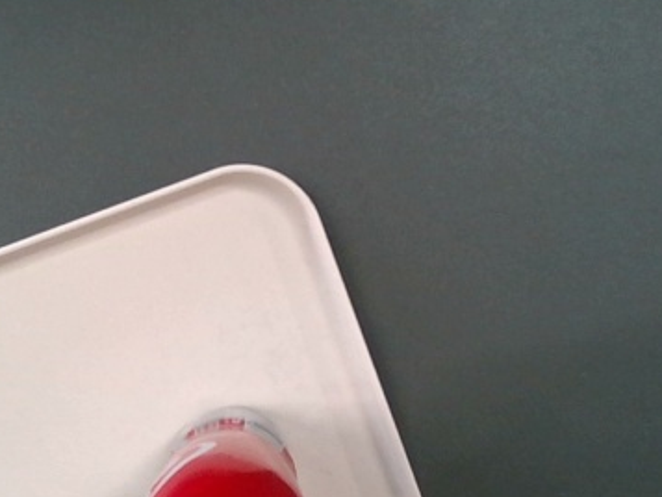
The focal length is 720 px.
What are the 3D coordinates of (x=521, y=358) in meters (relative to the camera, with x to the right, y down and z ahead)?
(0.083, 0.049, 0.321)

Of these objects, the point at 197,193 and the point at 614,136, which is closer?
the point at 197,193

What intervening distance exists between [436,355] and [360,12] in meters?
0.155

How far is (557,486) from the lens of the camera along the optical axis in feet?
1.039

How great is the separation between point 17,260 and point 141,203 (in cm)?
6.0

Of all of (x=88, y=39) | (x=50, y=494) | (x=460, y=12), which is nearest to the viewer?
(x=50, y=494)

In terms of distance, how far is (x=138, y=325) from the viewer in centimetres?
30.2

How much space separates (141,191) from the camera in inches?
12.14

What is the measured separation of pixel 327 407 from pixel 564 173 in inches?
5.79

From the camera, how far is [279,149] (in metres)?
0.317

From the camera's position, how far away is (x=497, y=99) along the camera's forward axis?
33.1cm

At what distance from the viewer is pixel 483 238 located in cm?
32.4

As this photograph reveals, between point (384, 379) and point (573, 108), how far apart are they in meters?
0.147

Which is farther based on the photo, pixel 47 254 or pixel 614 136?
pixel 614 136

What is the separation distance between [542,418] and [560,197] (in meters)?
0.097

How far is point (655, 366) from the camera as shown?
12.87 inches

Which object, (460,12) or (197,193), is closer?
(197,193)

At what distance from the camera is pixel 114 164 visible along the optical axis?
308 mm

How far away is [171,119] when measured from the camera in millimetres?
313

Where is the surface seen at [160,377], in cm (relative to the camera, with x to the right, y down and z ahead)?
(-7.4, 5.6, 30.0)

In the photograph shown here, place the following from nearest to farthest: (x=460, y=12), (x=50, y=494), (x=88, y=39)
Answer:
(x=50, y=494) < (x=88, y=39) < (x=460, y=12)

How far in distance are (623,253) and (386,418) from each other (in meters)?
0.128

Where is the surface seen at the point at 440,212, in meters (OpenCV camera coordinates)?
(0.047, -0.015, 0.323)
